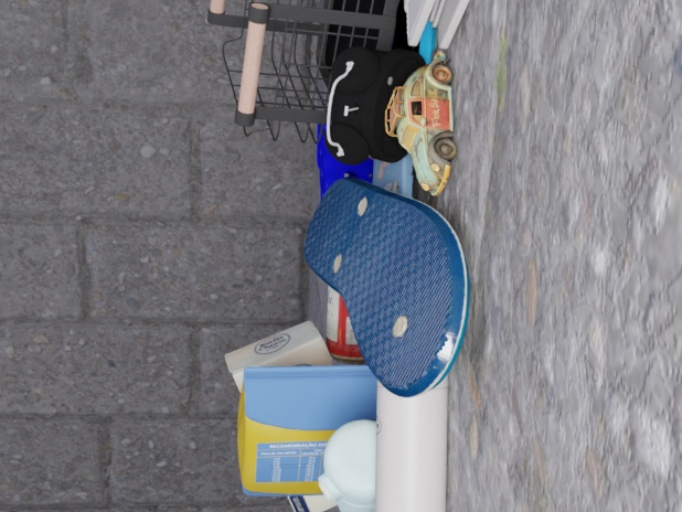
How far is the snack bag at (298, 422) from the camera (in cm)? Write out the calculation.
Endpoints: (237, 416), (376, 416)
True span ~ 13.3 cm
Apparent span = 376 - 237 = 139 px
Focal length ~ 1010 px
Depth = focal length * true span / apparent span = 1010 * 13.3 / 139 = 96.6 cm
